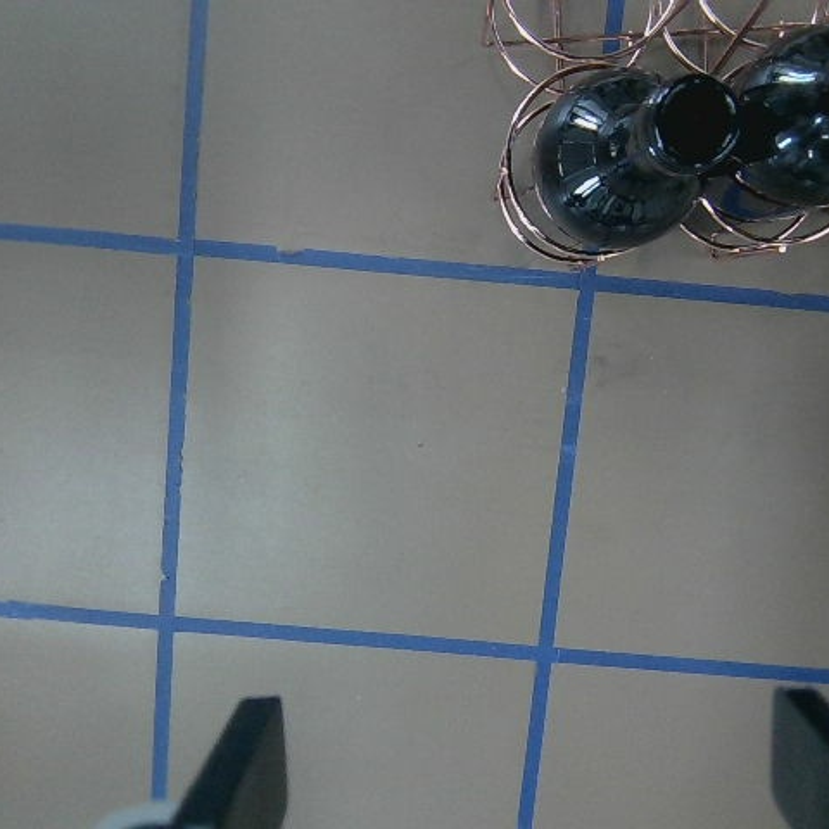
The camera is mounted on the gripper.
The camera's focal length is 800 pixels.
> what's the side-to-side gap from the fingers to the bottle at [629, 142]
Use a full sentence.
Measured left/right from the fingertips, the bottle at [629, 142] sits 4.0 cm right.
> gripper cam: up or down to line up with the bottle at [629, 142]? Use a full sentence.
To line up on the bottle at [629, 142], the camera view shows the gripper should go up.
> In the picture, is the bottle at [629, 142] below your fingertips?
No.
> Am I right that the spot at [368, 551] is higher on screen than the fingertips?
Yes.
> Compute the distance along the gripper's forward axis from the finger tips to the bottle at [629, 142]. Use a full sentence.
The forward distance from the fingertips along the approach axis to the bottle at [629, 142] is 10.6 cm.
